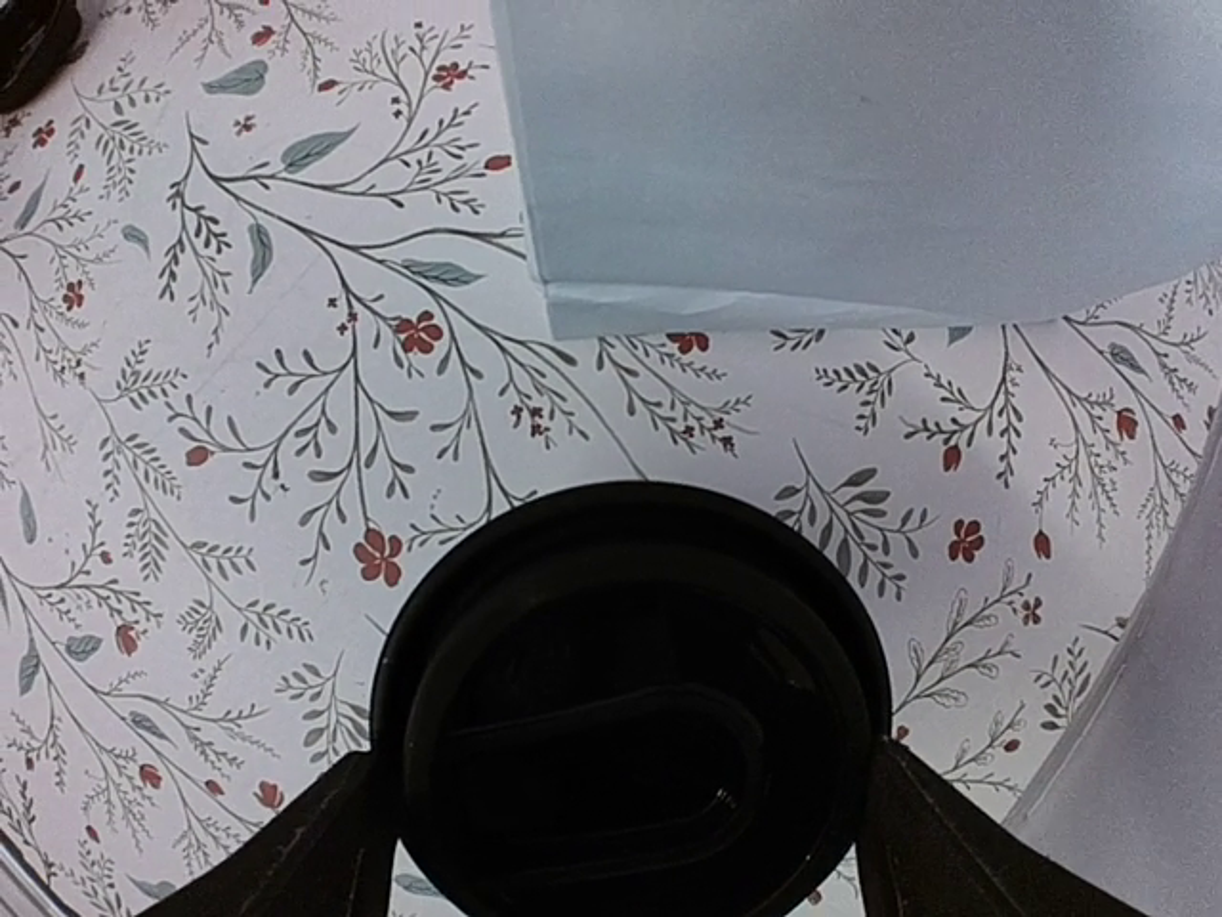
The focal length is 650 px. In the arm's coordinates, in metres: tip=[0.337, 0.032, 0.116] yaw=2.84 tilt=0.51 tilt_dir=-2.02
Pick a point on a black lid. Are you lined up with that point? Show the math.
Black lid: at (634, 696)
Spot straight below the gripper: (619, 772)
Offset right in the picture ≈ 0.003 m
Offset up in the picture ≈ 0.014 m
Picture right, in the arm's axes = (cos(yaw), sin(yaw)) = (cos(2.84), sin(2.84)) = (-0.955, 0.297)
Picture up, in the arm's axes = (-sin(yaw), cos(yaw)) = (-0.297, -0.955)
Move = offset right × picture right + offset up × picture up = 0.003 × (-0.955, 0.297) + 0.014 × (-0.297, -0.955) = (-0.007, -0.012) m
Goal = tip + move = (0.337, 0.032) + (-0.007, -0.012) = (0.330, 0.020) m
Distance to move = √((-0.007)² + (-0.012)²) = 0.014 m
Lined up (within 0.02 m)? 0.014 < 0.02, so yes
